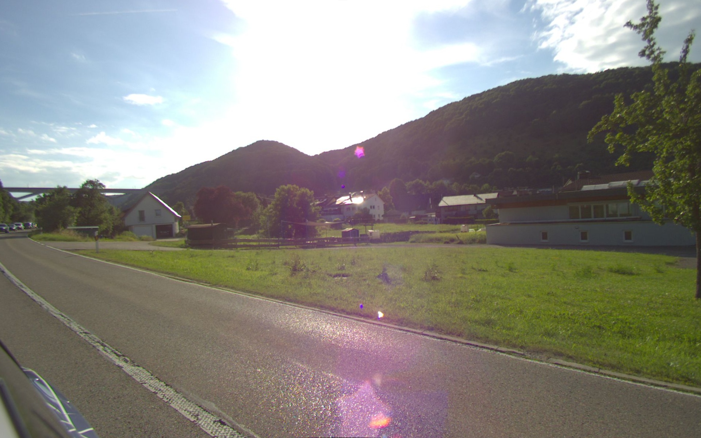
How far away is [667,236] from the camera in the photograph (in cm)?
2801

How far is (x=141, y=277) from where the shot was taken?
10.1m

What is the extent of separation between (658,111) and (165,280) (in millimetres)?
12697

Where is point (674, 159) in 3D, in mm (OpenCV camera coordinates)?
(8074, -1382, 8927)

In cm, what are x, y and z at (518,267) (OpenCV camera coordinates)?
(782, 218, 1636)

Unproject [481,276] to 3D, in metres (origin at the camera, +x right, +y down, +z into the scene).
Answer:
(5.00, 2.08, 13.33)

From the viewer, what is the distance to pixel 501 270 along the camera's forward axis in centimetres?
1541

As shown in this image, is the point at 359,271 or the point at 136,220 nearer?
the point at 359,271

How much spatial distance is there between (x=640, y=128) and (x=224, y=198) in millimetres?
72239

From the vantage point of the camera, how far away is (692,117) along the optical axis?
8265 millimetres

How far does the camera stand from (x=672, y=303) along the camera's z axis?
25.5 feet

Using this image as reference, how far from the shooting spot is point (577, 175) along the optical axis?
55952 millimetres

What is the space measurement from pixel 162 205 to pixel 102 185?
14995 mm

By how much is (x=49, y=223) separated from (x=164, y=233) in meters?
17.5

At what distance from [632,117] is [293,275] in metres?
9.70

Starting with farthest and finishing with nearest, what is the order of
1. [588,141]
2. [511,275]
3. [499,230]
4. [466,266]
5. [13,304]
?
[499,230] → [466,266] → [511,275] → [588,141] → [13,304]

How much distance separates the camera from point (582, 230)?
31925 millimetres

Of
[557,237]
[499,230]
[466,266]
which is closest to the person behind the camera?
[466,266]

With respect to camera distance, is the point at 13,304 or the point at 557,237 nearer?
the point at 13,304

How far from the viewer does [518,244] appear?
1408 inches

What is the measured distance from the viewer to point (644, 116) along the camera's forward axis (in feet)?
27.6

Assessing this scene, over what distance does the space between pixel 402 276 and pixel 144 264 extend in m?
9.17
